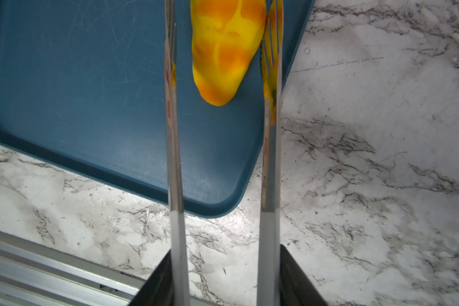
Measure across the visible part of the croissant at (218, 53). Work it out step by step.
Actual size ≈ 5.1 cm
Edges: (192, 53), (255, 53)
Apparent size = 255 − 192 = 63 px
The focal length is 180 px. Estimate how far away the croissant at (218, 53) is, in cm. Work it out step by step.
Depth = focal length × actual size / apparent size = 180 × 5.1 / 63 = 14.6 cm
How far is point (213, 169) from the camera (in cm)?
18.6
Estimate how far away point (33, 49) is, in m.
0.170
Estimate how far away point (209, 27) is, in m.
0.133
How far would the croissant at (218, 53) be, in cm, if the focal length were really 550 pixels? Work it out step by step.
Depth = focal length × actual size / apparent size = 550 × 5.1 / 63 = 44.5 cm
